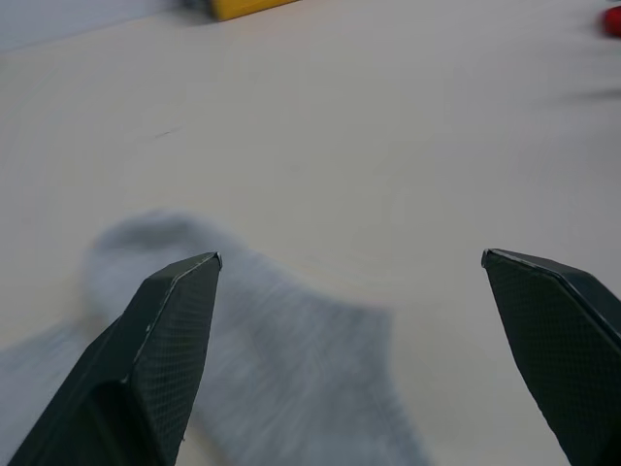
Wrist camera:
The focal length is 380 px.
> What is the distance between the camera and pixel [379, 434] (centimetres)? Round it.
13 centimetres
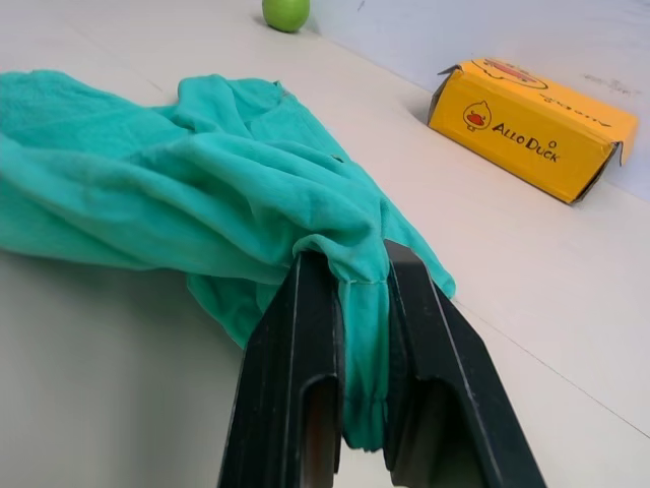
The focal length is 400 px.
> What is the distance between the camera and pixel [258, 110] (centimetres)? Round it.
36 centimetres
